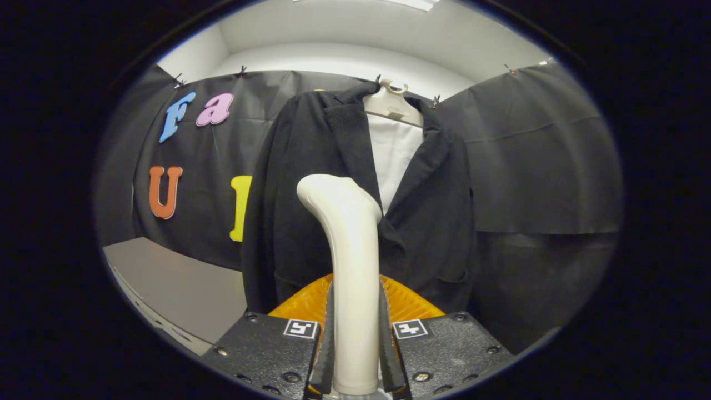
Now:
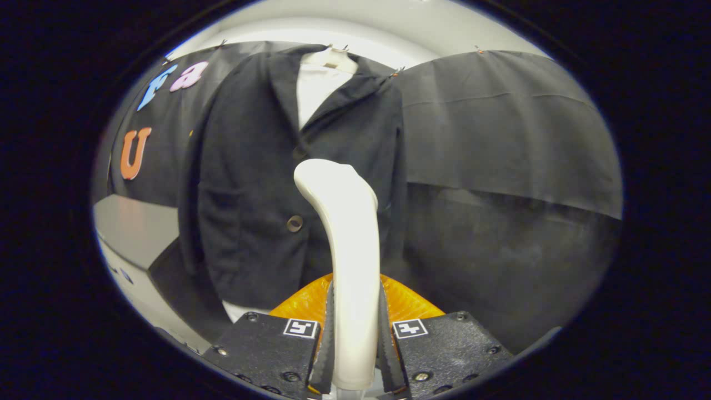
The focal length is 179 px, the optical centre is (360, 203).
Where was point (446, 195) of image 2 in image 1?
[505, 240]
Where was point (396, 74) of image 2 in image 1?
[435, 106]
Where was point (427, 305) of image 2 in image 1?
on the gripper
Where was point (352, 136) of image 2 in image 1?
[438, 209]
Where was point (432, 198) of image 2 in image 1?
[490, 244]
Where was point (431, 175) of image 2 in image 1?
[491, 221]
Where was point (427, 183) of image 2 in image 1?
[487, 230]
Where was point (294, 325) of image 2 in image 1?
on the gripper
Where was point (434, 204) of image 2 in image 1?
[494, 250]
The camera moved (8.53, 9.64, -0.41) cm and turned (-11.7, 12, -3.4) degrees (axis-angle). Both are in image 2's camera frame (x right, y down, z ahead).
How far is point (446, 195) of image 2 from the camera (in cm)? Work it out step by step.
Match in image 1: (505, 240)
Lens distortion: too large to triangulate
Depth by eye: about 52.8 cm
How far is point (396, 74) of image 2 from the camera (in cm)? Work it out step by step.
Match in image 1: (435, 106)
Lens distortion: too large to triangulate
Depth by eye: about 78.0 cm
